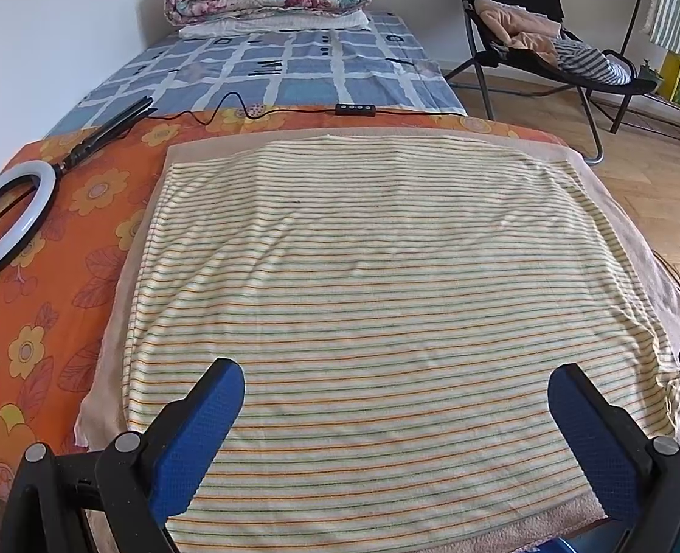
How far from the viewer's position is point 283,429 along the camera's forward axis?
26.1 cm

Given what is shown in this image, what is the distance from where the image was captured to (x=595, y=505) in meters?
0.208

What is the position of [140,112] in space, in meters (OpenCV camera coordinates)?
(-0.384, -0.296, 0.584)

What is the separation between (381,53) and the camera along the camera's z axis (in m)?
0.926

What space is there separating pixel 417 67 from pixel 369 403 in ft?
2.845

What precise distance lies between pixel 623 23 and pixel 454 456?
7.434 ft

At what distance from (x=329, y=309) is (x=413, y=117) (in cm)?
43.9

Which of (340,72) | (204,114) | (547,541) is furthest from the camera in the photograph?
(340,72)

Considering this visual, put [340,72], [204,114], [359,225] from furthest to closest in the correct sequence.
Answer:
[340,72]
[204,114]
[359,225]

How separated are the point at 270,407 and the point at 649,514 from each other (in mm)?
261

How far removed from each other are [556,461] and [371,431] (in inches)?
6.02

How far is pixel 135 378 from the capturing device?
0.274 meters

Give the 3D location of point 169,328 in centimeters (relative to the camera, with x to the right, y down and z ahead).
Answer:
(-15.5, 4.8, 31.2)

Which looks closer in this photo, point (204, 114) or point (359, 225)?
point (359, 225)

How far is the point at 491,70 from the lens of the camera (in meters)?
1.636

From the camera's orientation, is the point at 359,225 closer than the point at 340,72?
Yes

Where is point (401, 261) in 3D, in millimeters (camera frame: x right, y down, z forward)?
(60, -14, 366)

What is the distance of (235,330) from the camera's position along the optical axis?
1.023 ft

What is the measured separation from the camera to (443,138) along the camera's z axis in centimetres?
50.4

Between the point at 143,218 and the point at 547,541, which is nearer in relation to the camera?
the point at 547,541

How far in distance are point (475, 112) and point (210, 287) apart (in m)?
1.357

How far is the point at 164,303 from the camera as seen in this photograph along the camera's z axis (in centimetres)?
33.0

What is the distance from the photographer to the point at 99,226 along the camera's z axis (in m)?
0.417
